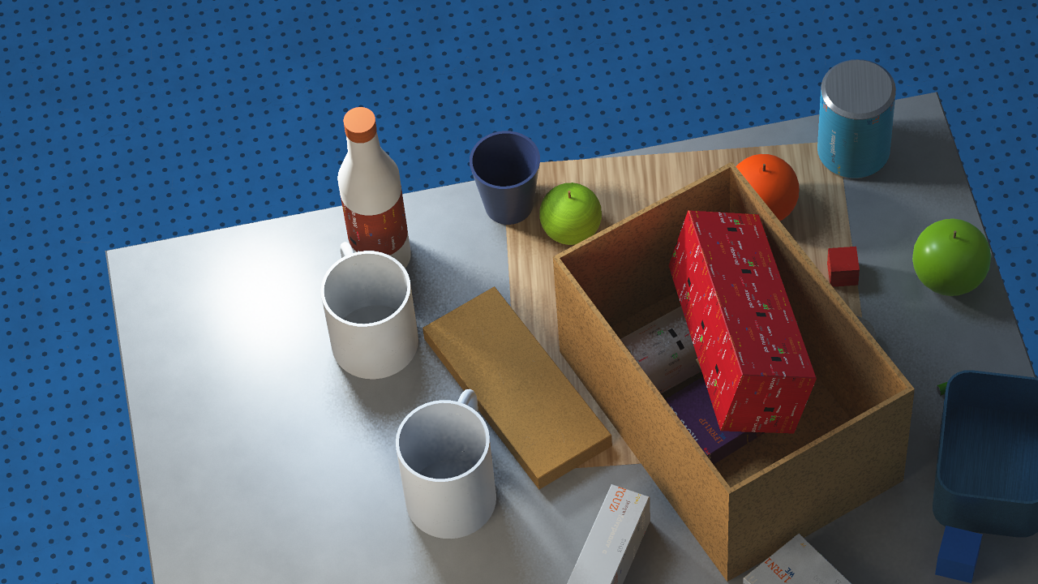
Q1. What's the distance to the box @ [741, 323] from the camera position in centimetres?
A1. 265cm.

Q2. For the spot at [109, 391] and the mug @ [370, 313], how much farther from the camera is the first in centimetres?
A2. 85cm.

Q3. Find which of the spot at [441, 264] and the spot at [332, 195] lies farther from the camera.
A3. The spot at [332, 195].

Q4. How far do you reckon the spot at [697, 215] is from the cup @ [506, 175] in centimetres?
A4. 29cm.

